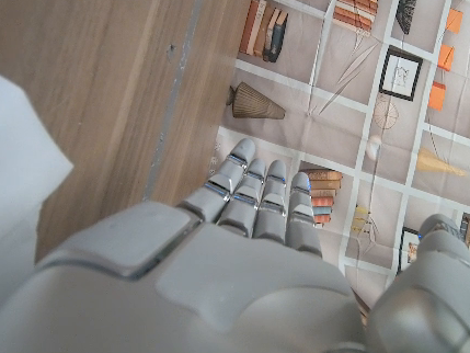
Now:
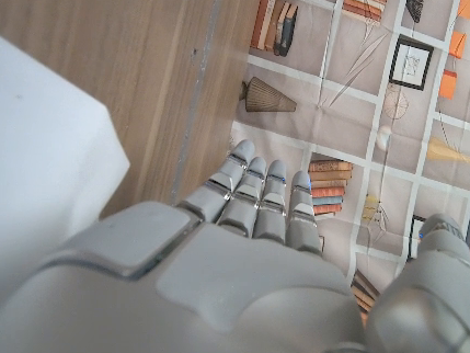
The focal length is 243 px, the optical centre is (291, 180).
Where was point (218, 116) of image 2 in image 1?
[201, 120]
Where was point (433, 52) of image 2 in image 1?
[422, 63]
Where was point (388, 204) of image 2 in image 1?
[378, 215]
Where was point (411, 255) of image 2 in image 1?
[401, 268]
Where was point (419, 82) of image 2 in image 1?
[408, 93]
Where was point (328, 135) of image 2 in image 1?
[317, 143]
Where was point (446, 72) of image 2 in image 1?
[435, 84]
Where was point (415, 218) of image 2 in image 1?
[406, 230]
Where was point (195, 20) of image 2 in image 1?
[172, 13]
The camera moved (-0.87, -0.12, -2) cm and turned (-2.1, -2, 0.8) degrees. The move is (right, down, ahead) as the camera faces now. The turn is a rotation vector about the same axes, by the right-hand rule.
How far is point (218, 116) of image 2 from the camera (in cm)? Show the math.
Match in image 1: (201, 120)
Lens distortion: small, but non-square pixels can throw off triangulation
Estimated depth ≈ 41.5 cm
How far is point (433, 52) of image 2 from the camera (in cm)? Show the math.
Match in image 1: (422, 63)
Lens distortion: small, but non-square pixels can throw off triangulation
Estimated depth ≈ 61.8 cm
